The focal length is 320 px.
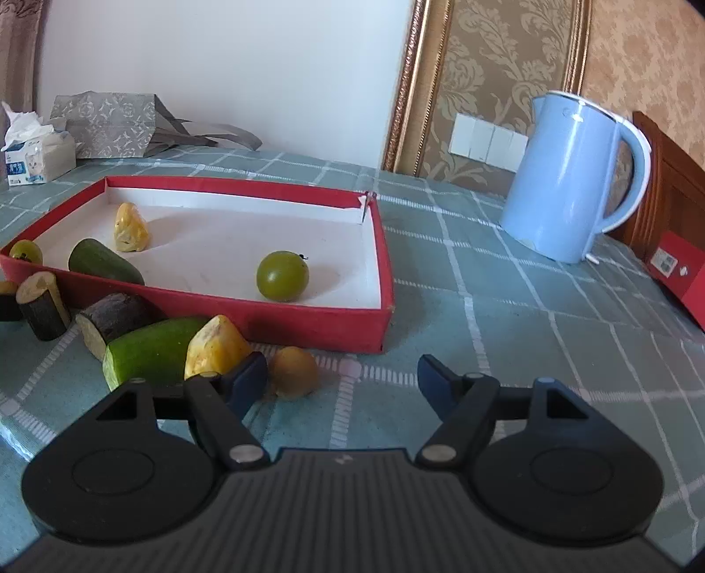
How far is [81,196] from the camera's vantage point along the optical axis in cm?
26.8

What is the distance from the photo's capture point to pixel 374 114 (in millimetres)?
697

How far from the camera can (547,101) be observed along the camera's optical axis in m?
0.349

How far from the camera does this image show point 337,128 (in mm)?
722

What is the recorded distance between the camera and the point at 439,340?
222 mm

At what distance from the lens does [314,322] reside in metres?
0.178

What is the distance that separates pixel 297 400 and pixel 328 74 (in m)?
0.728

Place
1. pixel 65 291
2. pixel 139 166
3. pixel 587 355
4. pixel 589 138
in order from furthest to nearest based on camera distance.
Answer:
pixel 139 166 → pixel 589 138 → pixel 587 355 → pixel 65 291

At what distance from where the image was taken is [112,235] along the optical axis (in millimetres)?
259

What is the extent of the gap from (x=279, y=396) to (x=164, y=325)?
0.070 metres

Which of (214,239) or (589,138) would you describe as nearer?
(214,239)

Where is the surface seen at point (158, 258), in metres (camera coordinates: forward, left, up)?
(0.244, 0.153, 0.017)

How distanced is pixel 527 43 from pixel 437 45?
0.213 m

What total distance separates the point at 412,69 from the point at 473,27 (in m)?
0.177

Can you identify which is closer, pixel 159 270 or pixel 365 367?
pixel 365 367

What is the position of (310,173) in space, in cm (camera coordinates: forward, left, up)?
(50.5, 4.9, 16.8)

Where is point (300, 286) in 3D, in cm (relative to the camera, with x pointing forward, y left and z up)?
(21.7, 2.7, -0.5)

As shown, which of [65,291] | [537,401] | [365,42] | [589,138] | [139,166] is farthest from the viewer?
[365,42]

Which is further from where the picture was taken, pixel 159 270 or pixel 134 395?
pixel 159 270

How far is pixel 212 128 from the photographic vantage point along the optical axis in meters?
0.581

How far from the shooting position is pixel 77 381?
0.136 meters

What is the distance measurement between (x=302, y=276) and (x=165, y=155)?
0.465 meters

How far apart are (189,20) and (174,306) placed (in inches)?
33.50
